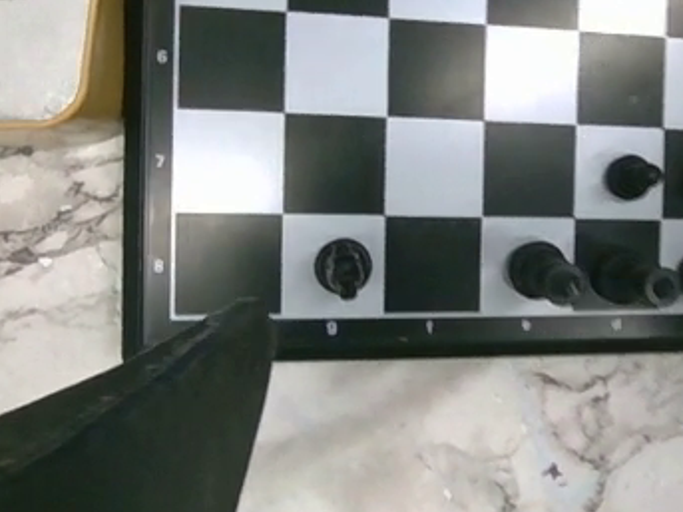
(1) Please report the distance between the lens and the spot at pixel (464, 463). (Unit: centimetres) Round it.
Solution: That's 30 centimetres.
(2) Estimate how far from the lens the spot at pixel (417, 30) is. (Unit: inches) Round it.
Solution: I'd say 11 inches.
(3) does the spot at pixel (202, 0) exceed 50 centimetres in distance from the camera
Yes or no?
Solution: No
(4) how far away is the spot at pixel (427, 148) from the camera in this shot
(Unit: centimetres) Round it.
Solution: Its depth is about 28 centimetres.
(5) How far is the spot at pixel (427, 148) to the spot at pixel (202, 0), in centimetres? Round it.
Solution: ~8 centimetres
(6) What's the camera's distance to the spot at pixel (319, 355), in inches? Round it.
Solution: 11 inches.
